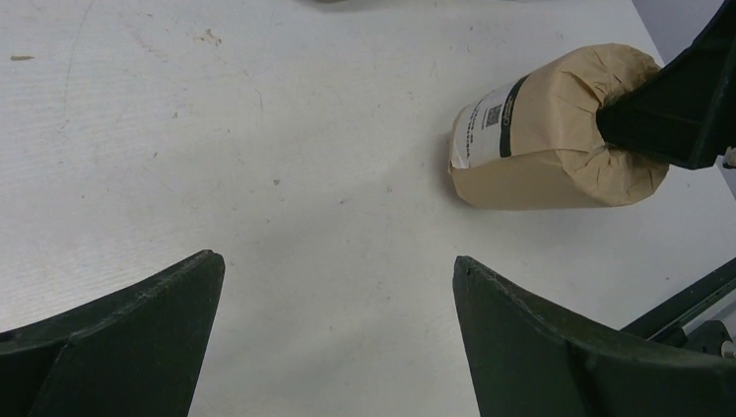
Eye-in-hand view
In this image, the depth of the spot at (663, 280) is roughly 463 mm.
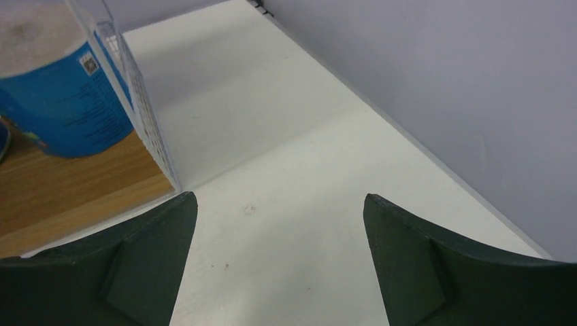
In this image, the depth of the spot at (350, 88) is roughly 391 mm.
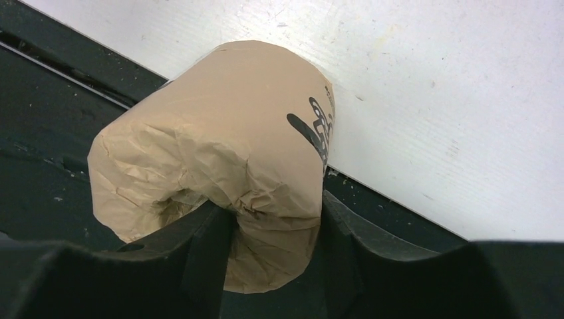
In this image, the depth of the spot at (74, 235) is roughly 226 mm.
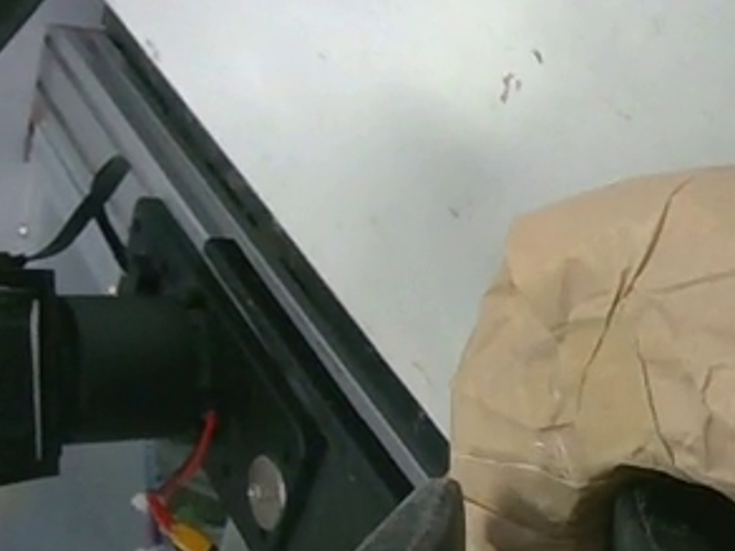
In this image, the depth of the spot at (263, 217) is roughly 486 mm.
